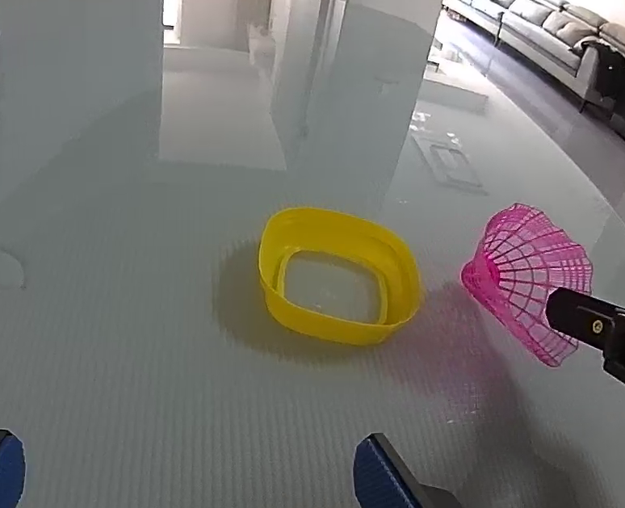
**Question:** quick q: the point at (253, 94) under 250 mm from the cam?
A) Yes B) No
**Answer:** B

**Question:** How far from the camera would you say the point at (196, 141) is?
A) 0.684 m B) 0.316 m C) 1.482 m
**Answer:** B

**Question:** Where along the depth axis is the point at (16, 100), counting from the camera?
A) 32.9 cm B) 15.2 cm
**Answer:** A

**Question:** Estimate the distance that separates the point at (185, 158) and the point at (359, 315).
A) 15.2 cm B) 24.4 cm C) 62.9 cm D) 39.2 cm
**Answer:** A

